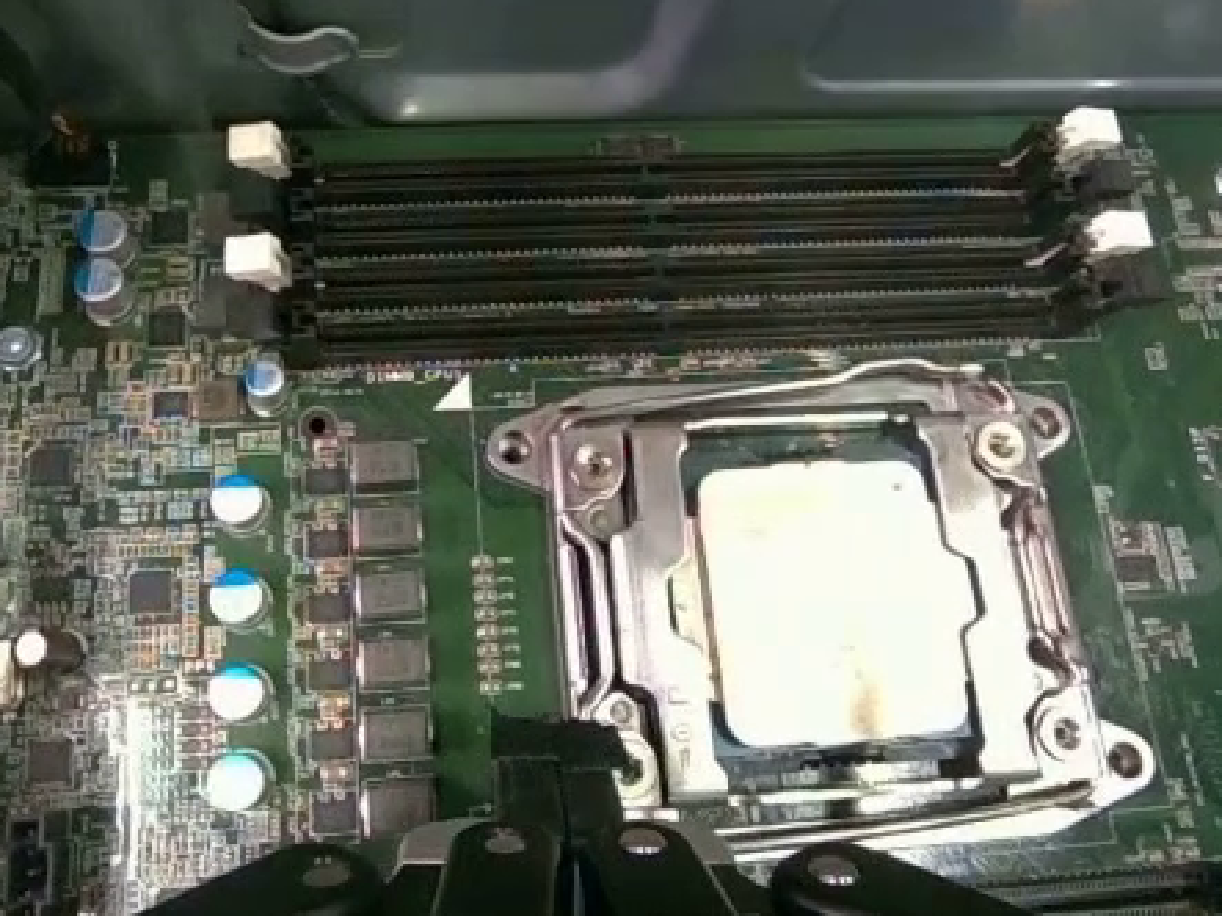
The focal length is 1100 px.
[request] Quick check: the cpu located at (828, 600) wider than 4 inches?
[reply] no
